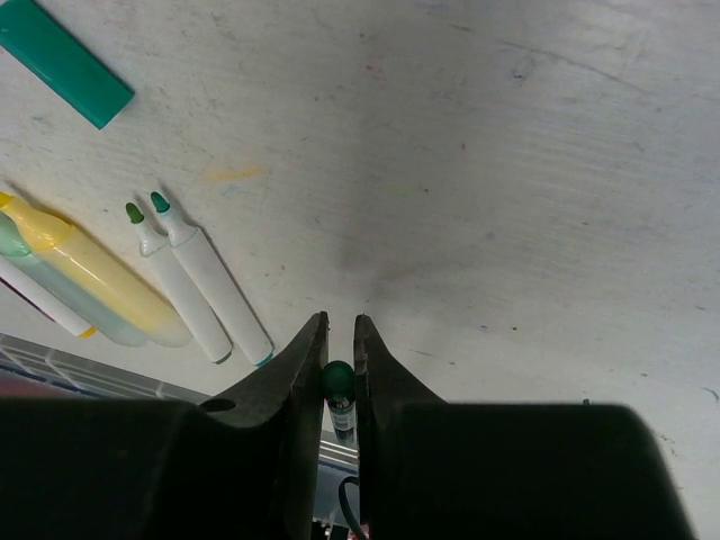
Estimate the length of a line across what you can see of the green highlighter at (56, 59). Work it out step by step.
True size ~ 1.3 cm
Opposite edges: (40, 79), (74, 39)
Size in the image = sqrt((74 - 40)**2 + (79 - 39)**2) = 52 px
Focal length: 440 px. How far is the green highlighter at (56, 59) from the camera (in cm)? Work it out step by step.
Depth = focal length * true size / size in the image = 440 * 1.3 / 52 = 11.0 cm
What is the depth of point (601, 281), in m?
0.132
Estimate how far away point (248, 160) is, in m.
0.128
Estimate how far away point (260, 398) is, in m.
0.080
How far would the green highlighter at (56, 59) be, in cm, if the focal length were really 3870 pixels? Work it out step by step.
Depth = focal length * true size / size in the image = 3870 * 1.3 / 52 = 96.8 cm
